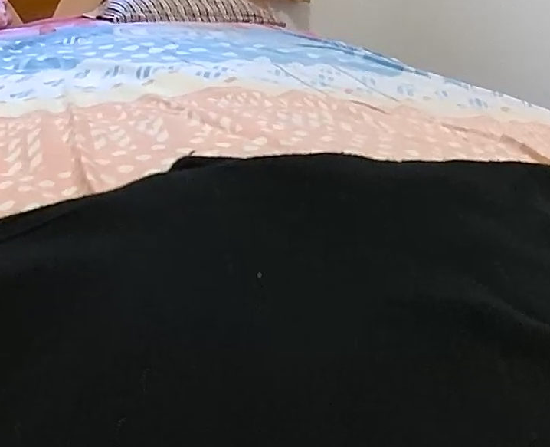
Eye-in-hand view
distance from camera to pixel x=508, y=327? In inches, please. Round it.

Depth: 6 in.

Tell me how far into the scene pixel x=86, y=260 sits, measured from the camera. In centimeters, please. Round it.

Around 14 cm.

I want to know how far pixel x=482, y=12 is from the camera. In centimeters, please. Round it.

Looks like 165 cm.

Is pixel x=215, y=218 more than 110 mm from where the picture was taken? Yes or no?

Yes.

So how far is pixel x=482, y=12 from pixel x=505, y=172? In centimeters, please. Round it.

About 179 cm, straight-line.

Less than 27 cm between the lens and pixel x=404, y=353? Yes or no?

Yes.

